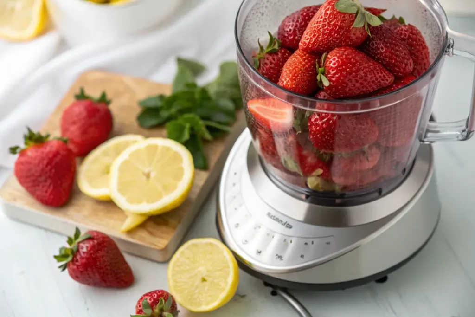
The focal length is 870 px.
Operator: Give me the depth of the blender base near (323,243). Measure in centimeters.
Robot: 57.4 centimeters
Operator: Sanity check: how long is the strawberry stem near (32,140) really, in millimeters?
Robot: 45 millimeters
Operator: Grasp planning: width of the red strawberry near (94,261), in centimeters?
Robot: 3.8 centimeters
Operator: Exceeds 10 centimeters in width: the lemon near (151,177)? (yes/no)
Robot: no
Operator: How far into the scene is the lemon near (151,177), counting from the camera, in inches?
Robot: 25.6 inches
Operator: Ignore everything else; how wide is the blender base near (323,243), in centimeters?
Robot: 14.4 centimeters
